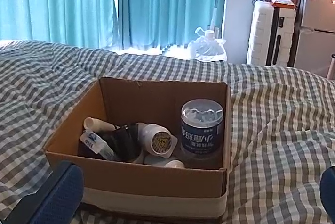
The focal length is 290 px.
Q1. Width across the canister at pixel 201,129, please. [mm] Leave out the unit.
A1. 58

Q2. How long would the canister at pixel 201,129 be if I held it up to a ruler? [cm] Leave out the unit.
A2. 8.5

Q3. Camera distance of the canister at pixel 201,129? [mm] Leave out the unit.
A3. 387

